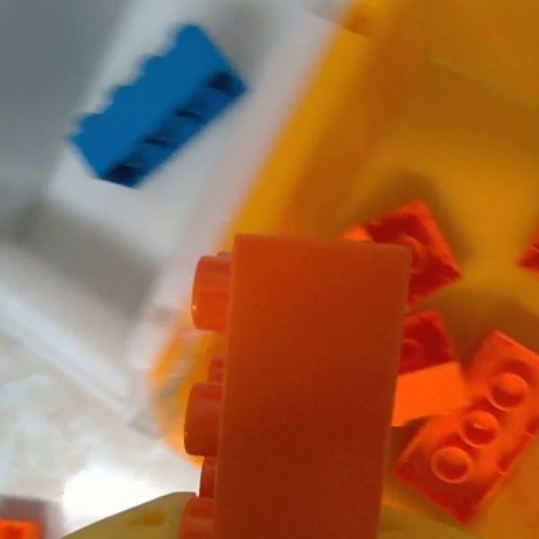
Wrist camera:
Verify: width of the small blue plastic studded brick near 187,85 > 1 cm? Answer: yes
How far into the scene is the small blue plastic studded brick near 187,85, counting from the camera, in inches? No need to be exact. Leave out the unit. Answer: 7
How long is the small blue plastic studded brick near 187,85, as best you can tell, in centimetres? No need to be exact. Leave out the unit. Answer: 6
